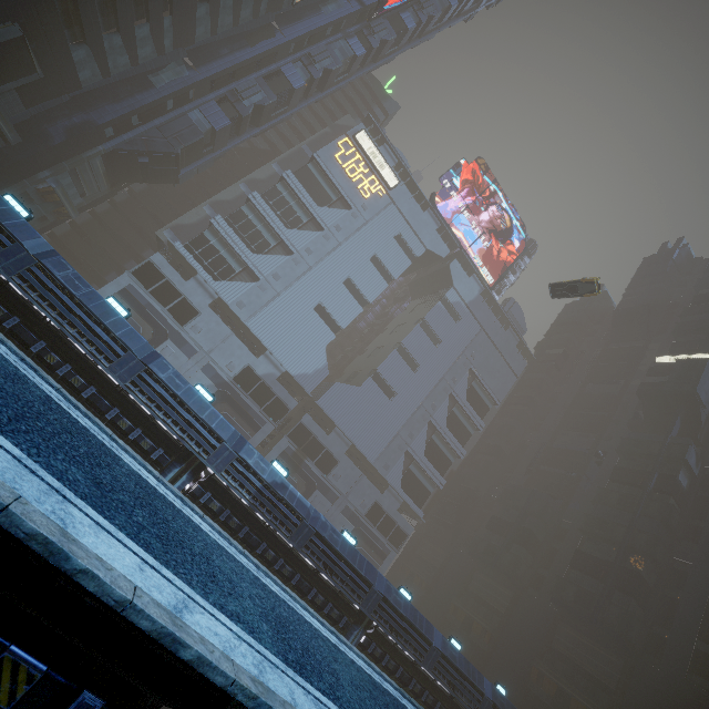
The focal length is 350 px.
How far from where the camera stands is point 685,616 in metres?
32.7

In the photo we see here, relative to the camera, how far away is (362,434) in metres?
49.3

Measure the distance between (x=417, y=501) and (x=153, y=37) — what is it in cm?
6118

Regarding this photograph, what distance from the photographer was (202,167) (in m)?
43.4

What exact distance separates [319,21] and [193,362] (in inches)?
1723

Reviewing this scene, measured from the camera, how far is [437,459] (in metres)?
55.3

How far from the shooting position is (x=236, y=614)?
15.3 feet

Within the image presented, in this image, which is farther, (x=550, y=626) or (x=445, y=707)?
(x=550, y=626)

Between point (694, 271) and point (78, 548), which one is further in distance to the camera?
point (694, 271)

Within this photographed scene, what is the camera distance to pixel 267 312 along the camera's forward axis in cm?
4500

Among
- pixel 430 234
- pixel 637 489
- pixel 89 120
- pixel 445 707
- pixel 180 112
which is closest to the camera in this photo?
pixel 445 707

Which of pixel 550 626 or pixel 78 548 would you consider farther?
pixel 550 626

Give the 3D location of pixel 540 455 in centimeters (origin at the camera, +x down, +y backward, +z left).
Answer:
(1624, -5681, -2974)

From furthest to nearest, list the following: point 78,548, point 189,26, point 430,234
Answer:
point 430,234, point 189,26, point 78,548

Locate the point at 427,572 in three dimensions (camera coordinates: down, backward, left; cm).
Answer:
(3295, -5366, -1098)

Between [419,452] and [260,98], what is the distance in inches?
1999

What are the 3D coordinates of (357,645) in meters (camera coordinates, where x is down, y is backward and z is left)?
(16.61, -20.25, -0.16)

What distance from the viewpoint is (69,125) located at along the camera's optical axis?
3066 centimetres

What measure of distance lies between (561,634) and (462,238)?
2153 inches

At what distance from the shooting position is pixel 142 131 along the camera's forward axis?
1405 inches

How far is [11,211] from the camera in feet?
49.4

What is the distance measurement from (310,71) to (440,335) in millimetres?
39969

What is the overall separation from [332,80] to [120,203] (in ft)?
115
